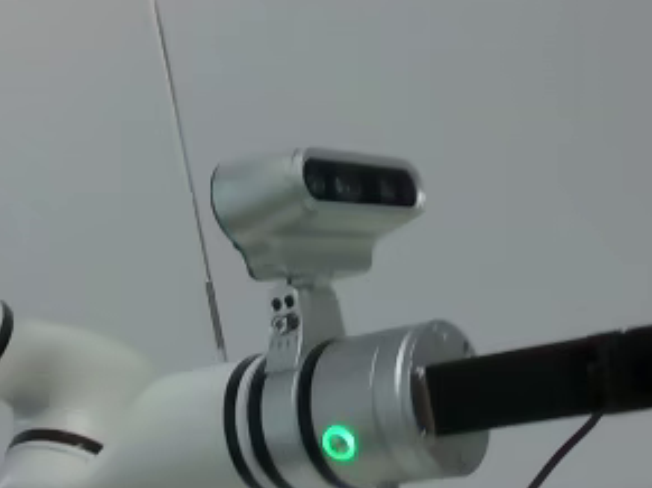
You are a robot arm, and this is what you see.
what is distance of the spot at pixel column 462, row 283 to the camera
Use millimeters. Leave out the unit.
945
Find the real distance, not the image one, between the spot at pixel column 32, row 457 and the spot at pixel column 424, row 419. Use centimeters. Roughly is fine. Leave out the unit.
18
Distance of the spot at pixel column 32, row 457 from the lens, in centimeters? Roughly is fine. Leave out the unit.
57
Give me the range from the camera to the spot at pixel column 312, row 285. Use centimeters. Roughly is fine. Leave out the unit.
55
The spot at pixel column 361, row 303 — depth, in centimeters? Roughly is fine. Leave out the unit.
93
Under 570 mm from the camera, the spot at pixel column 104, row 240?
no
